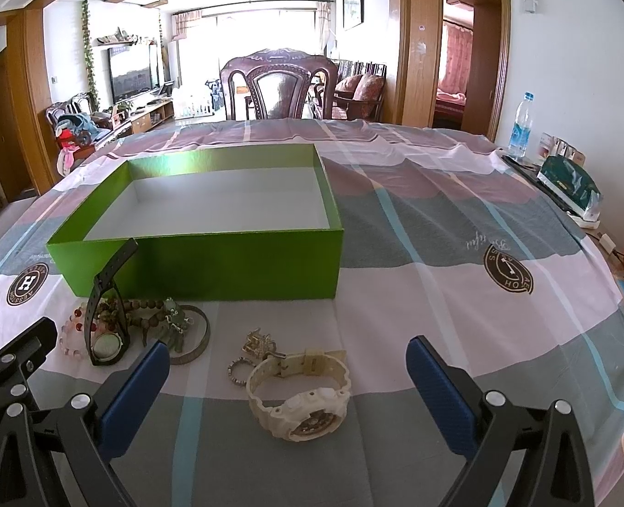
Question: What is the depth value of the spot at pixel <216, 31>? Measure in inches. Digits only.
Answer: 162.3

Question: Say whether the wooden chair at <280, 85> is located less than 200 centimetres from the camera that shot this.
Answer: Yes

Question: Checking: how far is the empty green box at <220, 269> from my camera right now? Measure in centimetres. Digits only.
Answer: 21.6

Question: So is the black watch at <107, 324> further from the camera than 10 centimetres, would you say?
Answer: Yes

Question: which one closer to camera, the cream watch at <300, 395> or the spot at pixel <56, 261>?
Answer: cream watch at <300, 395>

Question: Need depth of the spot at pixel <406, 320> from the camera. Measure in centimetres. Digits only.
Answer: 23.4

